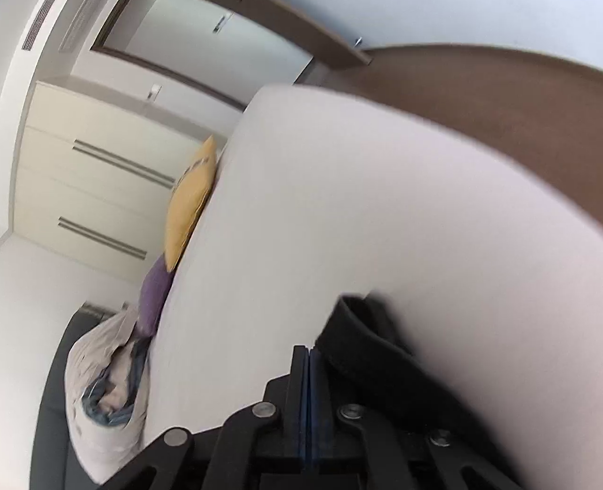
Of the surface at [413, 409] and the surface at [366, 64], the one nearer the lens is the surface at [413, 409].
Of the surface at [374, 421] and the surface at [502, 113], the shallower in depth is the surface at [374, 421].
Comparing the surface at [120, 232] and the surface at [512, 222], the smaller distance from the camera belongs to the surface at [512, 222].
